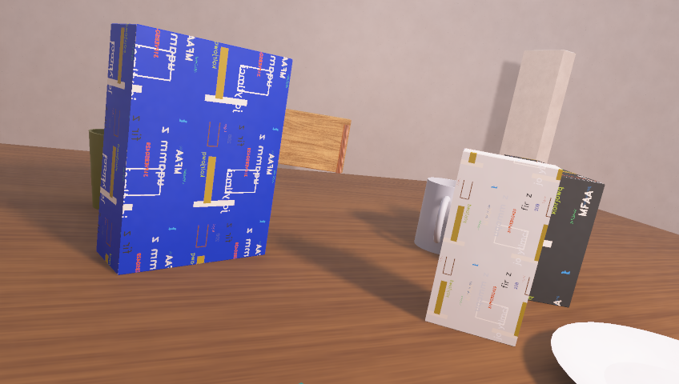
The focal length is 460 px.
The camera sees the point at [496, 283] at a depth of 43 cm.
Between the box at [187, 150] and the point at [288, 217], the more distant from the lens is the point at [288, 217].
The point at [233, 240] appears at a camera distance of 52 cm.
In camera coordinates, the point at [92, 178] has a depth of 61 cm.
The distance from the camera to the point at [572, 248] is 55 cm.
